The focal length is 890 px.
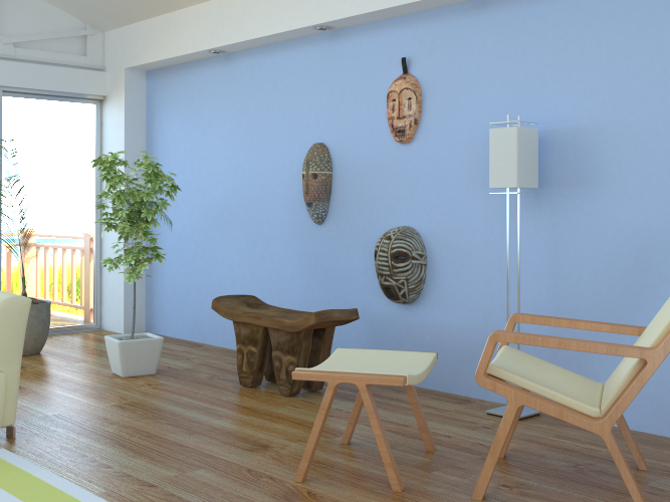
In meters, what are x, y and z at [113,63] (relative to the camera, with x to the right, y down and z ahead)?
(-1.87, -1.58, 7.51)

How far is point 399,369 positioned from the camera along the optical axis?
11.8ft

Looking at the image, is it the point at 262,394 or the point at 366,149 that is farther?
the point at 366,149

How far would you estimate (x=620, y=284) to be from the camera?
13.9 feet

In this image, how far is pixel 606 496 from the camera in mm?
3258

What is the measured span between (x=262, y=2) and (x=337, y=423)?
3.00 metres

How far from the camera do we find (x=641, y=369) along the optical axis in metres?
3.07

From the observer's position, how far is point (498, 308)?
478 cm

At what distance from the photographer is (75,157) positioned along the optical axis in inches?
298

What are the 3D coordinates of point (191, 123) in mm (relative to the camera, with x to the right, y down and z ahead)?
(-1128, -1000, 6995)

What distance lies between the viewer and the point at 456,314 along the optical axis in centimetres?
501

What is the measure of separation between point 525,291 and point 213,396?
71.3 inches

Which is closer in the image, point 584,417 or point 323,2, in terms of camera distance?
point 584,417

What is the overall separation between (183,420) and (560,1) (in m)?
2.82

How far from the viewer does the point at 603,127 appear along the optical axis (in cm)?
426

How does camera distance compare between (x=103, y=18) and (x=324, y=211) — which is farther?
(x=103, y=18)

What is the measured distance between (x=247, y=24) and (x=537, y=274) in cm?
278

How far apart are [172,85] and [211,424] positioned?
363cm

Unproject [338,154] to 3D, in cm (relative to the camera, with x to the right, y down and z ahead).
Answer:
(2, -63, 572)

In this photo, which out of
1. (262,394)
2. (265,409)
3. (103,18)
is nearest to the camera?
(265,409)

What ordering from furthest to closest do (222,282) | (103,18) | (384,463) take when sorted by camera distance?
(103,18) > (222,282) > (384,463)

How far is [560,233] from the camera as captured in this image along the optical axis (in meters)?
4.48

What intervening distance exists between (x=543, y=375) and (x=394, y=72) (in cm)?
245
